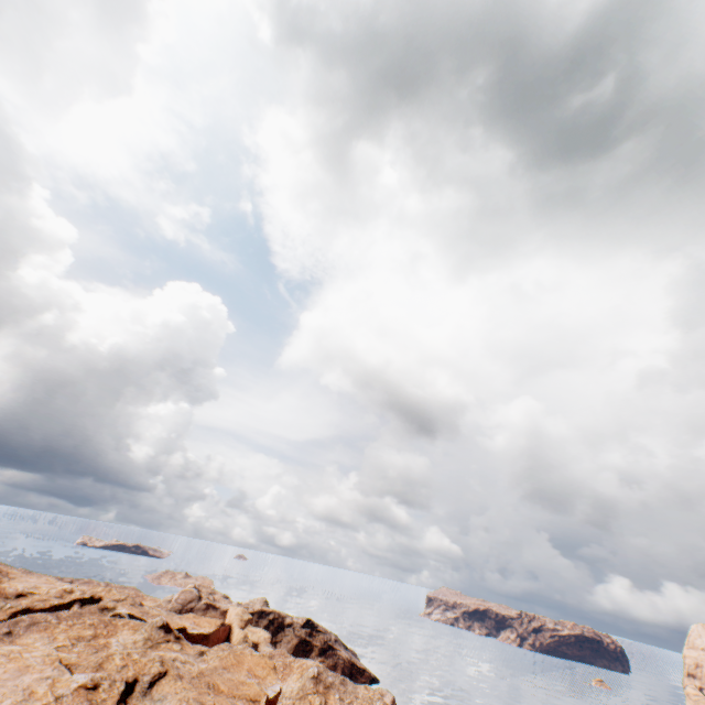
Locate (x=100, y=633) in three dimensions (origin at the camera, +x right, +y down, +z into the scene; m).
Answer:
(-35.66, 39.87, 49.94)

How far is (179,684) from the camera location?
3738 centimetres

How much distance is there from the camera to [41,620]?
47.2 meters

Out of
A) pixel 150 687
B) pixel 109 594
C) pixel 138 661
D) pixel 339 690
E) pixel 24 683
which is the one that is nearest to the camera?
pixel 24 683

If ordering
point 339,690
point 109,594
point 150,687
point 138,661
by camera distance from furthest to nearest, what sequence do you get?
point 109,594 → point 339,690 → point 138,661 → point 150,687

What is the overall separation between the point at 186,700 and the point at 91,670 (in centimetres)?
1186

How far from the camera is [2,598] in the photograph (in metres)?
58.1

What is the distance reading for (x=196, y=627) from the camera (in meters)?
69.1

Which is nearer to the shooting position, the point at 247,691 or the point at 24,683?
the point at 24,683

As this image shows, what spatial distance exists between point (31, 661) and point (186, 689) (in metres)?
16.1

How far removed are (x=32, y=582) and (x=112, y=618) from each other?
27.3 meters

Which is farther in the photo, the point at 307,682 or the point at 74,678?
the point at 307,682

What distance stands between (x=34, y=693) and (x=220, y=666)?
20.7m

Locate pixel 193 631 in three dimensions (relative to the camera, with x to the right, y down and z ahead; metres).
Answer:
(-29.63, 51.99, 65.62)

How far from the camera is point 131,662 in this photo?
127ft

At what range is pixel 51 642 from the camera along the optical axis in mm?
43875

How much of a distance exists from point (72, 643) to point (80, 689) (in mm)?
17642

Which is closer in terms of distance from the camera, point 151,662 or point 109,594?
point 151,662

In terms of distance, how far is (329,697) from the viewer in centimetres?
5678

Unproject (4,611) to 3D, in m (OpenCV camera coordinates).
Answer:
(-52.96, 39.53, 53.72)

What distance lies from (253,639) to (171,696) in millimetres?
46701

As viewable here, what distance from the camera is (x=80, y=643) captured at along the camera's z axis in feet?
151

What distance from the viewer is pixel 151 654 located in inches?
1625
